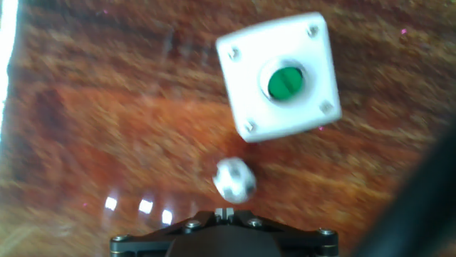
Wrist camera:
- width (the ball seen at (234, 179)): 4.3 cm
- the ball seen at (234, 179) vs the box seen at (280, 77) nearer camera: The box
